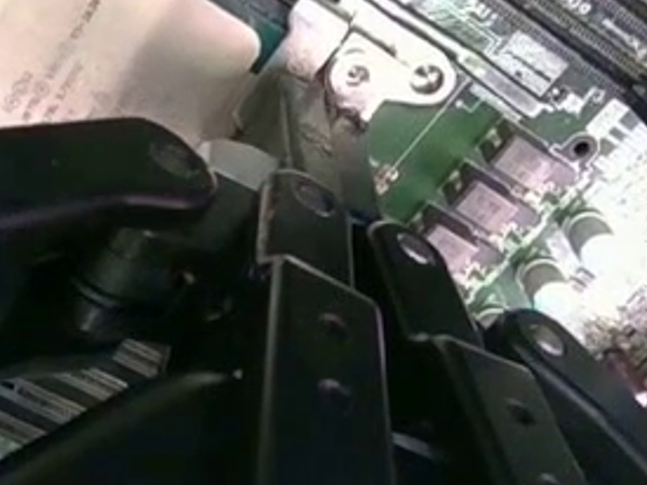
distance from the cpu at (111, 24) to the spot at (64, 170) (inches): 2.1
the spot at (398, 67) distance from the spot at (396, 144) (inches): 0.7
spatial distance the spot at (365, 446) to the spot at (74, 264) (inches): 1.7
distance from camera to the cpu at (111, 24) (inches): 5.6
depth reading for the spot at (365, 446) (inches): 3.2
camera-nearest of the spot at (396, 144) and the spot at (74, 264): spot at (74, 264)
